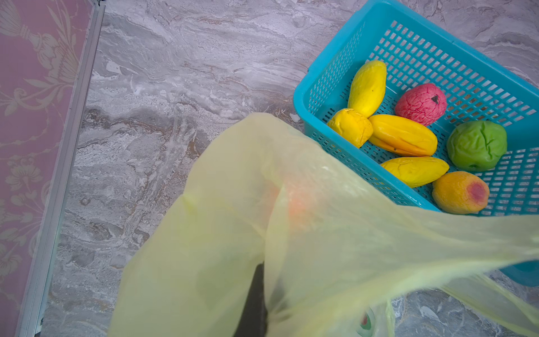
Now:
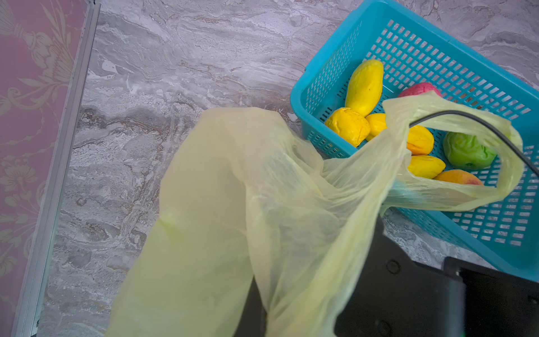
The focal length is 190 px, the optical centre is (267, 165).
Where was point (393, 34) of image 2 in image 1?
[396, 34]
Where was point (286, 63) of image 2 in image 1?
[289, 63]
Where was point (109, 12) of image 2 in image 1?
[113, 14]
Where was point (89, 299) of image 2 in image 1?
[93, 298]
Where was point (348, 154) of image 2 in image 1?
[351, 155]
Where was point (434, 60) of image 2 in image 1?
[437, 61]
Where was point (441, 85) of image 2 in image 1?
[445, 86]
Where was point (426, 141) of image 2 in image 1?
[430, 142]
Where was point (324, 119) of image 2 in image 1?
[327, 120]
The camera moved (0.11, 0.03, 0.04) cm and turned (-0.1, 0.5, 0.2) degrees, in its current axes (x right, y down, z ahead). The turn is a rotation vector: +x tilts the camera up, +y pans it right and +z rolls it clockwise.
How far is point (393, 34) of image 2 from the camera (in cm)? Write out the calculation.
Match in image 1: (396, 34)
Lens distortion: small, but non-square pixels can throw off triangulation
Depth by eye ≈ 32.5 cm
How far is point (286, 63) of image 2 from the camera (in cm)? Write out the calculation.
Match in image 1: (289, 63)
Lens distortion: small, but non-square pixels can throw off triangulation
Depth by eye ≈ 38.9 cm
